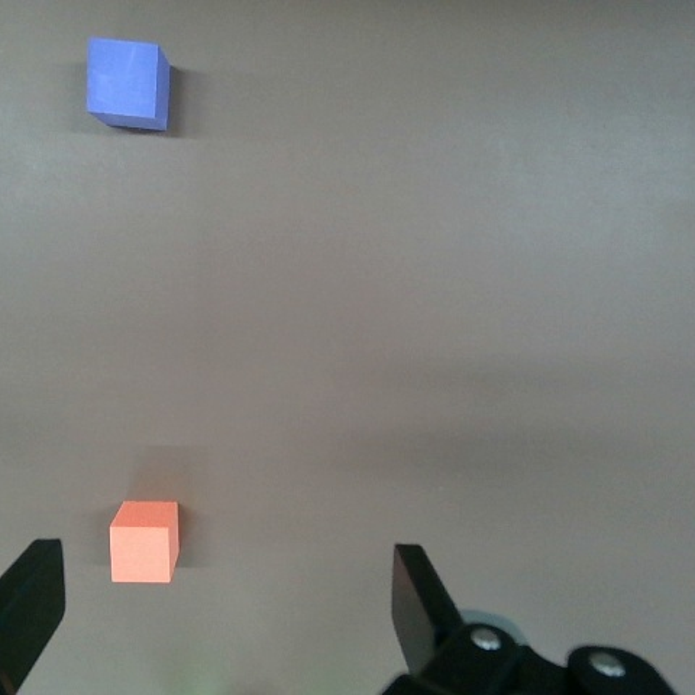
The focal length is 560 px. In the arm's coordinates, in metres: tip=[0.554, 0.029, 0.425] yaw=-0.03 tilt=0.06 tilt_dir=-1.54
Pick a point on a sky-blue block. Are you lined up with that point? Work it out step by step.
Sky-blue block: at (126, 71)
Spot straight below the gripper: (253, 334)
Error right in the picture ≈ -0.102 m
Error up in the picture ≈ 0.237 m
Picture right, in the arm's axes = (cos(yaw), sin(yaw)) = (cos(-0.03), sin(-0.03)) = (1.000, -0.030)
Picture up, in the arm's axes = (-sin(yaw), cos(yaw)) = (0.030, 1.000)
Move = error right * picture right + error up * picture up = -0.102 * (1.000, -0.030) + 0.237 * (0.030, 1.000) = (-0.095, 0.240) m
New position = tip + move = (0.554, 0.029) + (-0.095, 0.240) = (0.459, 0.269) m
Distance to move = sqrt((-0.095)^2 + 0.240^2) = 0.258 m
Lined up (within 0.02 m)? 0.258 >= 0.02, so no
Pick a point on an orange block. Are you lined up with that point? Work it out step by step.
Orange block: at (145, 527)
Spot straight below the gripper: (253, 334)
Error right in the picture ≈ -0.112 m
Error up in the picture ≈ -0.188 m
Picture right, in the arm's axes = (cos(yaw), sin(yaw)) = (cos(-0.03), sin(-0.03)) = (1.000, -0.030)
Picture up, in the arm's axes = (-sin(yaw), cos(yaw)) = (0.030, 1.000)
Move = error right * picture right + error up * picture up = -0.112 * (1.000, -0.030) + (-0.188) * (0.030, 1.000) = (-0.118, -0.185) m
New position = tip + move = (0.554, 0.029) + (-0.118, -0.185) = (0.436, -0.156) m
Distance to move = sqrt((-0.118)^2 + (-0.185)^2) = 0.219 m
Lined up (within 0.02 m)? 0.219 >= 0.02, so no
